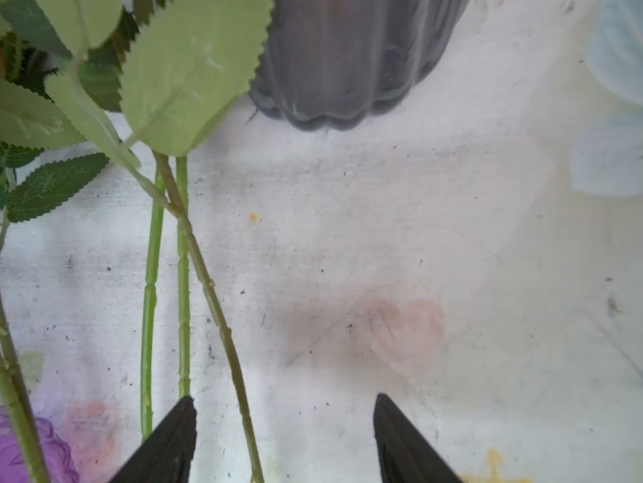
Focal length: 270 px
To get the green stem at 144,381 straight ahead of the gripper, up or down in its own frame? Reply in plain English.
For pointing at the green stem at 144,381, the required vertical shift in gripper coordinates is down.
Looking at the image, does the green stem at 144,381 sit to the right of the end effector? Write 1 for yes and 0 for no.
0
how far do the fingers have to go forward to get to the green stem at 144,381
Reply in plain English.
The approach depth from the fingertips to the green stem at 144,381 is about 3.9 cm.
